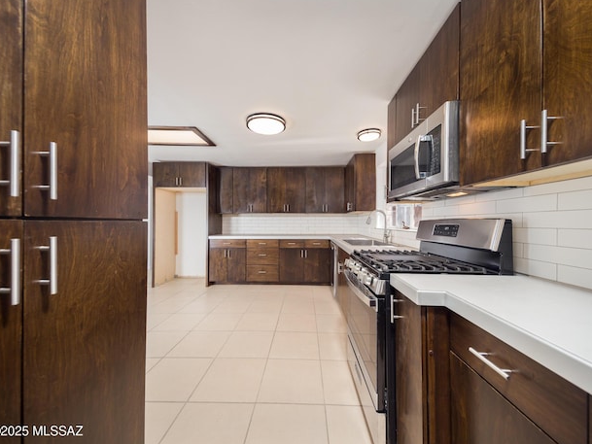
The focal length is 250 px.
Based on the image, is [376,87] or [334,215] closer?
[376,87]

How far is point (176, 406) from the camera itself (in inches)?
63.2

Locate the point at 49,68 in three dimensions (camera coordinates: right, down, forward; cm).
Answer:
(-63, -39, 65)

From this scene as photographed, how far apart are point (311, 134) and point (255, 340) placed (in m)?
2.34

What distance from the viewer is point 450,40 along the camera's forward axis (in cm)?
124

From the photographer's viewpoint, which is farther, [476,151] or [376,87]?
[376,87]

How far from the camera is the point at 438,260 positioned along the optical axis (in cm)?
146

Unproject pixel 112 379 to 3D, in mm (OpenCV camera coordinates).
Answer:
(-629, 540, 884)

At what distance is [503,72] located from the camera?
91 cm

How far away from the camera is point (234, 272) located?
4564mm

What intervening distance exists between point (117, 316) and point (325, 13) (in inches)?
64.0

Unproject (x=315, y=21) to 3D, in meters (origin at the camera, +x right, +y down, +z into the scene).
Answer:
(0.10, -1.05, 1.30)

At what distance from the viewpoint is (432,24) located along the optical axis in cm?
132

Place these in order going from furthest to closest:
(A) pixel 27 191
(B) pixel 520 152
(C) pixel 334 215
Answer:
1. (C) pixel 334 215
2. (B) pixel 520 152
3. (A) pixel 27 191

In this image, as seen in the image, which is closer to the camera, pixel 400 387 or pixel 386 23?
pixel 400 387

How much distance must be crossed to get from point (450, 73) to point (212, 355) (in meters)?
2.60

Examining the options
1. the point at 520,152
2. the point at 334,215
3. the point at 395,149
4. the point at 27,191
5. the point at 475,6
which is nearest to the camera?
the point at 27,191

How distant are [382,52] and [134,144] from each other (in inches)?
58.5

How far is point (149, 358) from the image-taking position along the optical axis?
2174 mm

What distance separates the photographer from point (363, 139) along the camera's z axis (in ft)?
9.83

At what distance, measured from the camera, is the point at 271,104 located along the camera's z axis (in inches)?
88.3

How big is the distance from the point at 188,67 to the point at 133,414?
193 centimetres

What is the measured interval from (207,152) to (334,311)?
2.95m
